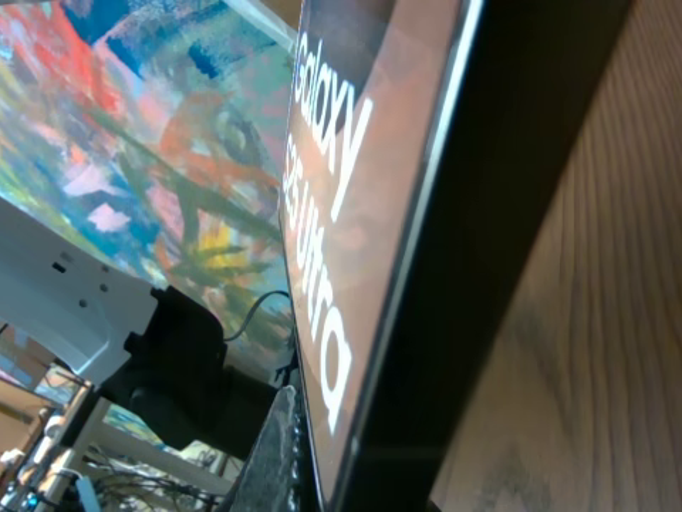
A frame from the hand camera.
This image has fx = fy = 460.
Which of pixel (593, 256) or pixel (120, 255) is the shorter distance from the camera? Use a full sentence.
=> Between pixel (593, 256) and pixel (120, 255), the lens is nearest to pixel (593, 256).
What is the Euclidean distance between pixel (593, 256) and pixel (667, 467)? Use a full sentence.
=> The Euclidean distance from pixel (593, 256) to pixel (667, 467) measures 4.5 inches.
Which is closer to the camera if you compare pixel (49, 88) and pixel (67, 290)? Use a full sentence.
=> Between pixel (67, 290) and pixel (49, 88), the nearer to the camera turns out to be pixel (67, 290).
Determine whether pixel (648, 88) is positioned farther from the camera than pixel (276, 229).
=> No.
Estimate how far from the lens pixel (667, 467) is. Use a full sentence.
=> Pixel (667, 467) lies at roughly 7.2 inches from the camera.
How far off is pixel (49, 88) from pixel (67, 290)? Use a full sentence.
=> The real-world distance between pixel (67, 290) and pixel (49, 88) is approximately 33.3 inches.
